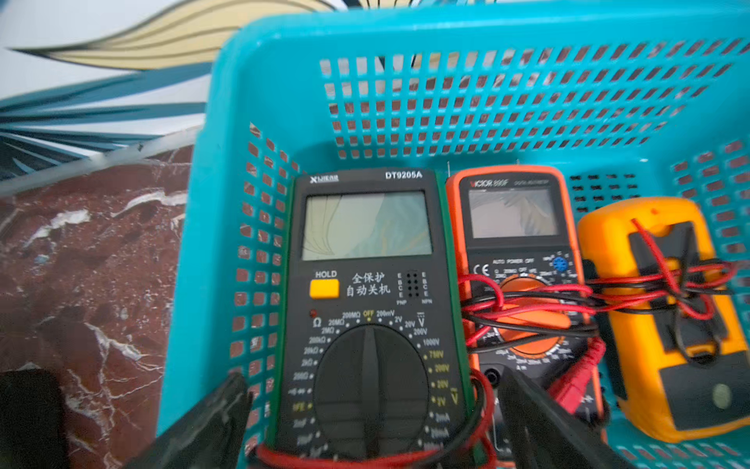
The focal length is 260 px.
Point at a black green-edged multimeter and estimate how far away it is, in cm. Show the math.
Pixel: (365, 284)
Edge pixels: (283, 312), (459, 316)
Apparent span = √((459 − 283)² + (316 − 312)²) = 176 px
True span ≈ 7.6 cm
Depth = focal length × true span ÷ apparent span = 260 × 7.6 ÷ 176 = 11.2 cm
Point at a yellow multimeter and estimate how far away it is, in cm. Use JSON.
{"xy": [658, 324], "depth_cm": 16.1}
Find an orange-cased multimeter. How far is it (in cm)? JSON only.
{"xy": [516, 227], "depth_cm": 17.0}
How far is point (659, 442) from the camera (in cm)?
16.9
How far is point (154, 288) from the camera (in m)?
0.216
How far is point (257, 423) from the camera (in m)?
0.128
